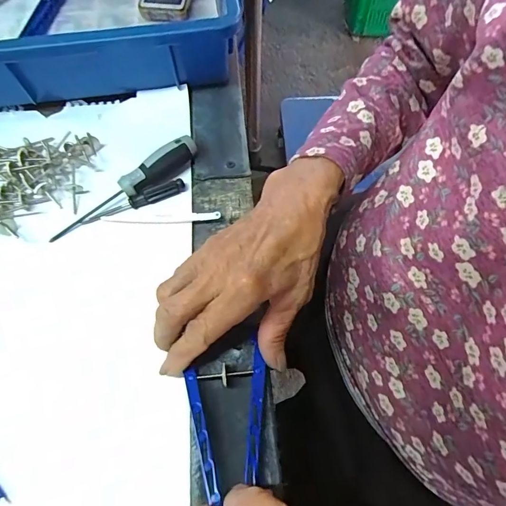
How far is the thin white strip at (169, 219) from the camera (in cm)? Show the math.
Edges: (104, 221), (222, 215)
Real span across the view: about 10.1 cm
Span in pixels = sqrt((222 - 104)^2 + (221 - 215)^2) = 118 px
Focal length: about 360 px
Depth = focal length * real span / span in pixels = 360 * 10.1 / 118 = 30.8 cm
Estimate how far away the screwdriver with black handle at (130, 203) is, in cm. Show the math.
Edges: (81, 223), (185, 184)
Real span across the view: about 9.8 cm
Span in pixels = sqrt((185 - 81)^2 + (223 - 184)^2) = 111 px
Depth = focal length * real span / span in pixels = 360 * 9.8 / 111 = 31.8 cm
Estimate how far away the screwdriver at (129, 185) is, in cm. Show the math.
Edges: (49, 242), (190, 136)
Real span across the view: about 15.4 cm
Span in pixels = sqrt((190 - 49)^2 + (242 - 136)^2) = 176 px
Depth = focal length * real span / span in pixels = 360 * 15.4 / 176 = 31.5 cm
